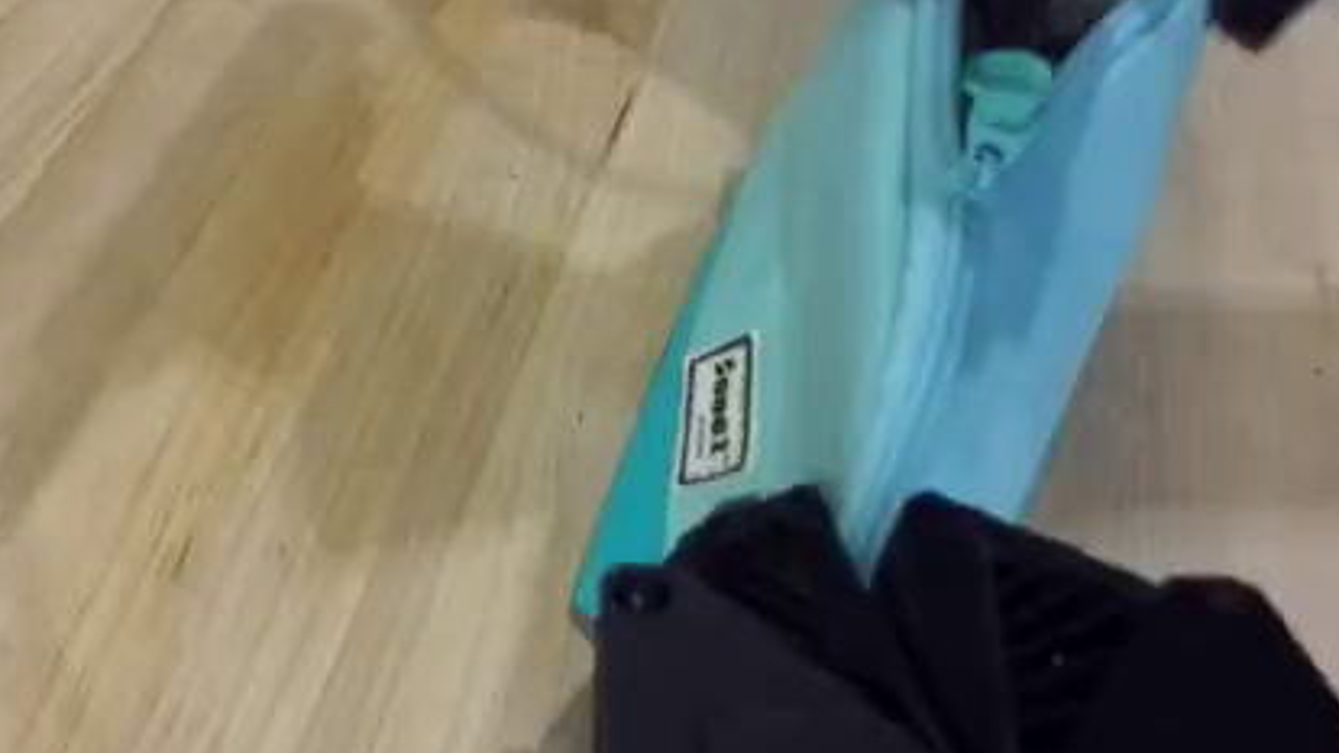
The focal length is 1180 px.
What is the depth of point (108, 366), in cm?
28.1
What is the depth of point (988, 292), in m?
0.23
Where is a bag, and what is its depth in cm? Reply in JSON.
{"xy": [910, 324], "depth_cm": 21.0}
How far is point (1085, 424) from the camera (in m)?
0.31
